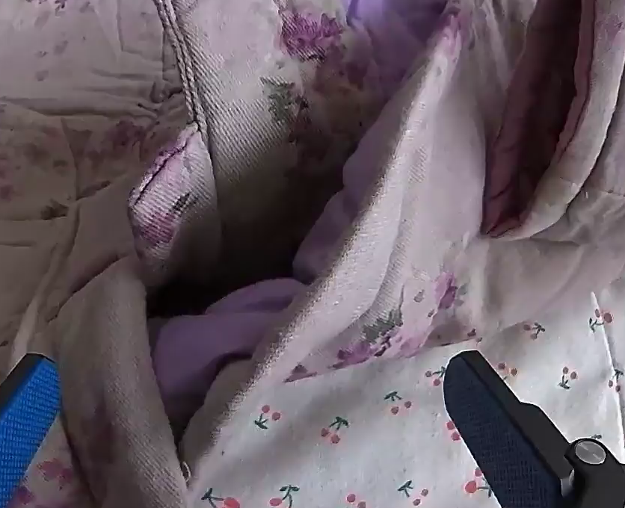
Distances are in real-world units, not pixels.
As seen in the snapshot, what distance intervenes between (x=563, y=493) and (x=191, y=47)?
135mm

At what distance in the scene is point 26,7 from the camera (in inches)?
12.24

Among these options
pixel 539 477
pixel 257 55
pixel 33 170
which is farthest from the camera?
pixel 33 170

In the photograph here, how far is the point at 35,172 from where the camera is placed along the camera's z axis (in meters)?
0.24

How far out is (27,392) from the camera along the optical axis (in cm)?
8.4

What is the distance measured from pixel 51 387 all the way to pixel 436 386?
6.15 inches

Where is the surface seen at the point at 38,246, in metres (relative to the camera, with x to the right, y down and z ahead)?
(-0.145, -0.002, 0.216)

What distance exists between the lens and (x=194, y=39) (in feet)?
0.38

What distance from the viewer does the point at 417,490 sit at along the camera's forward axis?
174 millimetres

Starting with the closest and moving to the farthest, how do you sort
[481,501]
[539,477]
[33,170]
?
[539,477] → [481,501] → [33,170]

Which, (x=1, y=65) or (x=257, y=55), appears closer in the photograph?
(x=257, y=55)

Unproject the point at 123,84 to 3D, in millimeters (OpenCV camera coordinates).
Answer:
(-122, -111, 271)

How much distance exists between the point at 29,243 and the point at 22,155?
2.67 inches

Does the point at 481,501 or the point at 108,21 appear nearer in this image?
the point at 481,501

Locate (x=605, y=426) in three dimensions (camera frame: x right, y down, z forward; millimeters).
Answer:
(157, 93, 197)

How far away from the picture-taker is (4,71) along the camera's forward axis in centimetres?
26.8

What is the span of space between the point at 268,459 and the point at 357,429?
0.04 meters

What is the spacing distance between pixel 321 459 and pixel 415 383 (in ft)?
0.17

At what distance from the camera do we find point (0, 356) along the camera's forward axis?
186 mm

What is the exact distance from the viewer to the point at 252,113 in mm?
129

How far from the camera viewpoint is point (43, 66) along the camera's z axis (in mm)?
273

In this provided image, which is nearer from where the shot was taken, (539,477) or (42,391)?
(539,477)
